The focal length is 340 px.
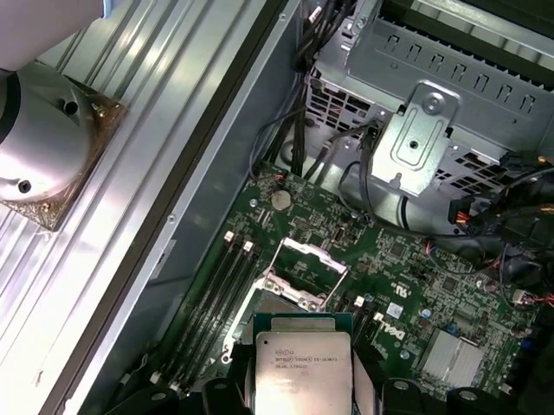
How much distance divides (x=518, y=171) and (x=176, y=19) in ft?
1.243

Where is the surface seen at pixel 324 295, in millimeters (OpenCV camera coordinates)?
(45, 80, 329)

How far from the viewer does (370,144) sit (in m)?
0.276

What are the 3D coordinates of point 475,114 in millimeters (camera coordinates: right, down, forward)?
(153, -75, 261)

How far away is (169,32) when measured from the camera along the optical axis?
1.277 feet

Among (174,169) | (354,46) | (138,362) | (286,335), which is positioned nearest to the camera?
(286,335)

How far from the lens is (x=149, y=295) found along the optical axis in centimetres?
24.0

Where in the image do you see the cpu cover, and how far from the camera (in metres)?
(299, 296), 0.324 metres

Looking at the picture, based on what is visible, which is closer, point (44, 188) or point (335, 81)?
point (335, 81)

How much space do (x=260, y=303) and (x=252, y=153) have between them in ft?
0.469

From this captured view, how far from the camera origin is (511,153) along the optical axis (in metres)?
0.248

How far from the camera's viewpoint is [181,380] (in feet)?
1.053

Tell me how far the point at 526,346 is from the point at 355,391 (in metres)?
0.267

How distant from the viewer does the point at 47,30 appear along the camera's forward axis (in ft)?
0.734

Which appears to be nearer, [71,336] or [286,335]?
[286,335]

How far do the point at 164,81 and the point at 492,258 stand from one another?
0.387 meters

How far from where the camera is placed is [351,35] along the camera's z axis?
253 millimetres

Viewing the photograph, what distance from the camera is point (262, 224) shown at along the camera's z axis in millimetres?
341
